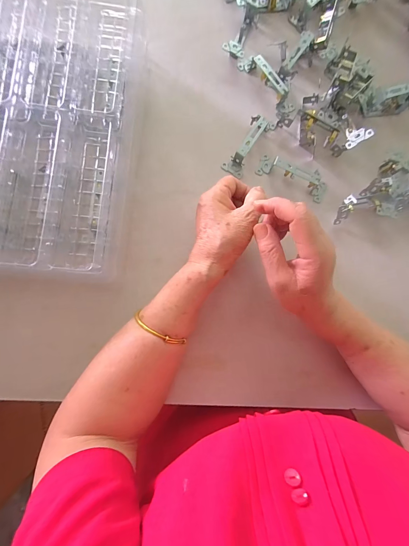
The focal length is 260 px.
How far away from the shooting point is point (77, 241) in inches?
11.20

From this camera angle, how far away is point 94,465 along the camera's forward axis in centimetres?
22.2

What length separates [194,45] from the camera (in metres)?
0.382

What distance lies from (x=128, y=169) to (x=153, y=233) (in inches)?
3.62

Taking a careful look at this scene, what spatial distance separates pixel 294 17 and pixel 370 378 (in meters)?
0.543

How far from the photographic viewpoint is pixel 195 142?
0.371 meters

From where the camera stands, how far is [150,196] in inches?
13.87

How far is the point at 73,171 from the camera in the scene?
289 millimetres

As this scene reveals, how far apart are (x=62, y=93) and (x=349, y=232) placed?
41.6 centimetres

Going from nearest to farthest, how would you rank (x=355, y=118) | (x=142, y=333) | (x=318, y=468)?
(x=318, y=468)
(x=142, y=333)
(x=355, y=118)

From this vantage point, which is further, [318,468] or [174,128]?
[174,128]

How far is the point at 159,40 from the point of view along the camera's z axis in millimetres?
376

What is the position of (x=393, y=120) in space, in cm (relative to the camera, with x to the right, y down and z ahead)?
(29.8, -24.0, 40.9)

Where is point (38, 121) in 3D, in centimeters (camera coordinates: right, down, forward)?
(-19.0, -17.3, 29.7)

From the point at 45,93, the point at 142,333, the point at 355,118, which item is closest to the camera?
the point at 142,333

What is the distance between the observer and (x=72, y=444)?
24.1 cm

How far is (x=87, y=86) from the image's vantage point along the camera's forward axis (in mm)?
306

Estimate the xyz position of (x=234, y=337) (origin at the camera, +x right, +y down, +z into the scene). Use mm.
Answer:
(39, 85, 341)

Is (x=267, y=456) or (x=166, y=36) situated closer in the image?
(x=267, y=456)

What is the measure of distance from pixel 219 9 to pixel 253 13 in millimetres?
54

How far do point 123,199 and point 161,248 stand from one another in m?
0.079

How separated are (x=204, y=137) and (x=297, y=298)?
10.35 inches

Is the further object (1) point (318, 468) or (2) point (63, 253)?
(2) point (63, 253)
